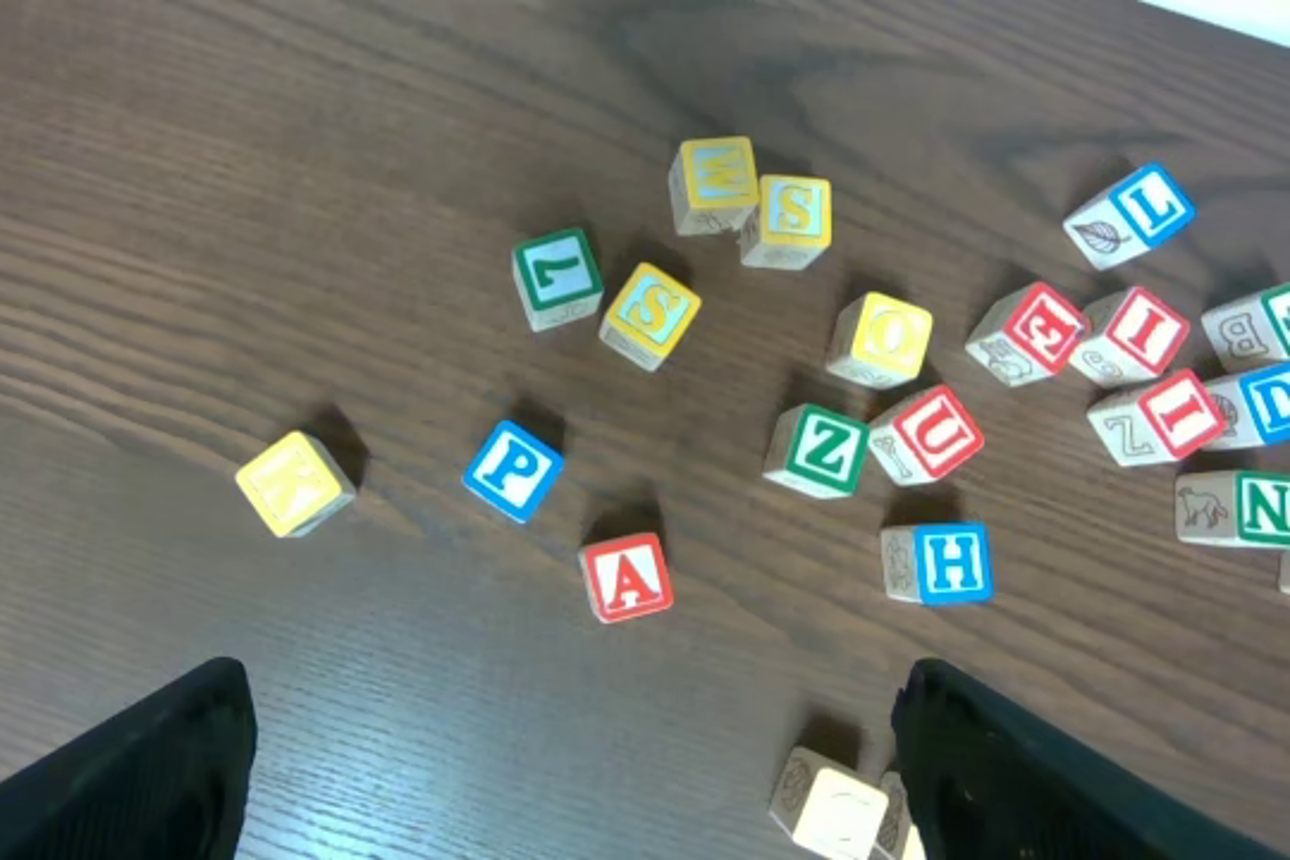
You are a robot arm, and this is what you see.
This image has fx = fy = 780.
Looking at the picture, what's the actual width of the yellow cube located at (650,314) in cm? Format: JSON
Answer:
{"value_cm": 3.0}
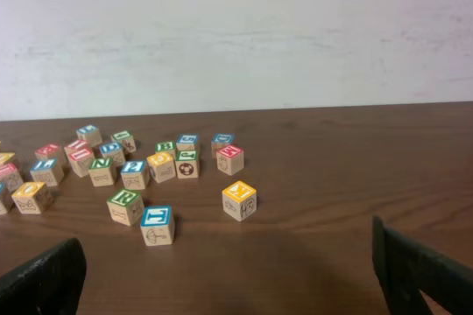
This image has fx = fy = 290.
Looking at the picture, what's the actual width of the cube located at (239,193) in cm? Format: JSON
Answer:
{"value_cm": 4.0}
